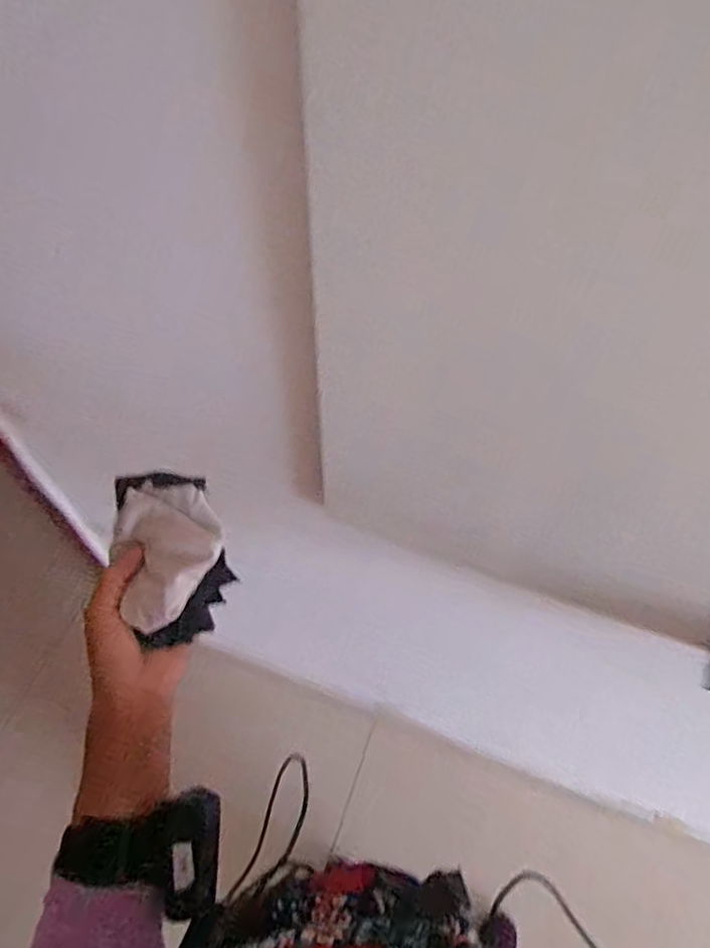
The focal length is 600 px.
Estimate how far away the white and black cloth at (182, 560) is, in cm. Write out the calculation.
Endpoints: (168, 471), (168, 648)
Physical span ~ 12.9 cm
Apparent span = 648 - 471 = 177 px
Distance = focal length * physical span / apparent span = 600 * 12.9 / 177 = 43.7 cm
